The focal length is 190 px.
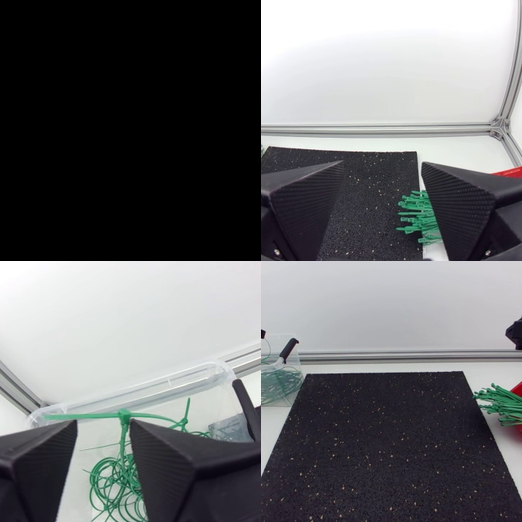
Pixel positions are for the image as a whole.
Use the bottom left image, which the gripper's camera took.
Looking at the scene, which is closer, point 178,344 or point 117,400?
point 117,400

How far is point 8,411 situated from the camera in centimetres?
35.7

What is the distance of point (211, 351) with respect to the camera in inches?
13.88

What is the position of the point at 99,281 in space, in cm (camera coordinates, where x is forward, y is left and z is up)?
(23.4, 4.1, 15.8)

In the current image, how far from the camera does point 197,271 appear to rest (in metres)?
0.228

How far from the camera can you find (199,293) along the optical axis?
10.12 inches

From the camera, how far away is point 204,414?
0.338m

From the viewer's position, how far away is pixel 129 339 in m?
0.321

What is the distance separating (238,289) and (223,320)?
0.067 metres

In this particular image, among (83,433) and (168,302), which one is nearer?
(168,302)

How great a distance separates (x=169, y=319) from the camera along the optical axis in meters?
0.293

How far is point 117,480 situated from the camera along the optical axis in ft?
0.990

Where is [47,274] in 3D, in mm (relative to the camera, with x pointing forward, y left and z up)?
(213, 116, 169)

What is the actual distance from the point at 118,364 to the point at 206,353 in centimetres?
18.3

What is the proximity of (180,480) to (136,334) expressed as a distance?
29.1cm

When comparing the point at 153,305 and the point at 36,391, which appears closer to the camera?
the point at 153,305

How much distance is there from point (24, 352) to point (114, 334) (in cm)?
18.4

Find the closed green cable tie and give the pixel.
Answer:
[123, 414]
